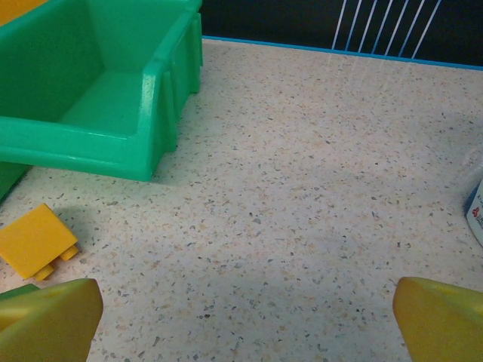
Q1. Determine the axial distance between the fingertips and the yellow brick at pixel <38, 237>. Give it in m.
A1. 0.063

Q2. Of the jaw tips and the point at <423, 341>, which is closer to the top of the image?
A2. the jaw tips

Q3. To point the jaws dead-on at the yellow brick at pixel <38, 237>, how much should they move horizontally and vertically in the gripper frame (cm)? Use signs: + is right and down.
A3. (-11.5, 2.6)

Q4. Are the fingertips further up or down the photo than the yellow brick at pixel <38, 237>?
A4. down

